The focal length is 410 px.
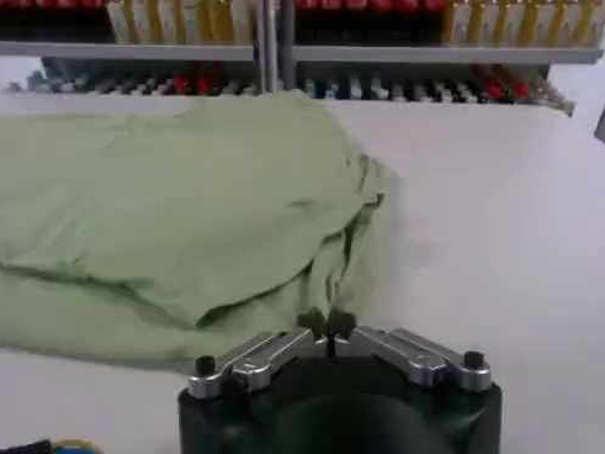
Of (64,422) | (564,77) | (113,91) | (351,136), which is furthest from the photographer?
(564,77)

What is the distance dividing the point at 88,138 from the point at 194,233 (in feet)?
0.82

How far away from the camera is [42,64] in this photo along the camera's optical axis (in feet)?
5.62

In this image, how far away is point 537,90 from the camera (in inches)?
50.87

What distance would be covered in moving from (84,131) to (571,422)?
527 millimetres

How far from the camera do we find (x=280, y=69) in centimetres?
120.3

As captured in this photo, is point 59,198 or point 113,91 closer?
point 59,198

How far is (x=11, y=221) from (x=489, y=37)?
4.064 feet

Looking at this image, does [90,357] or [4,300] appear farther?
[4,300]

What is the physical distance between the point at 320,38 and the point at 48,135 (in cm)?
90.7

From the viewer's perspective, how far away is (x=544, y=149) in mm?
444

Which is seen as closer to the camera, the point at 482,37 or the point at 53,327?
the point at 53,327

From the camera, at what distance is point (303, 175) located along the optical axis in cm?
38.3

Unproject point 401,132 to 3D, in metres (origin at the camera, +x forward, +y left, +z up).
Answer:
(0.486, -0.118, 0.112)

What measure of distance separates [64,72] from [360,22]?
1.08 m

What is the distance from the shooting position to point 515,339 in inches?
8.96

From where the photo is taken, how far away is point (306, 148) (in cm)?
43.0

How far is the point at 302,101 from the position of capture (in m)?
0.55

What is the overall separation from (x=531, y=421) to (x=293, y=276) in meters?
0.15

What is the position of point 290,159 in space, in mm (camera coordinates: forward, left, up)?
(412, 12, 67)

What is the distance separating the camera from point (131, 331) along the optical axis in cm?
23.8

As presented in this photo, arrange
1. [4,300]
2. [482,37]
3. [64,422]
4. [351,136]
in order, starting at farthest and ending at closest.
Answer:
[482,37]
[351,136]
[4,300]
[64,422]

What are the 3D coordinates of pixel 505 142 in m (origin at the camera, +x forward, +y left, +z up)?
(0.461, -0.234, 0.097)
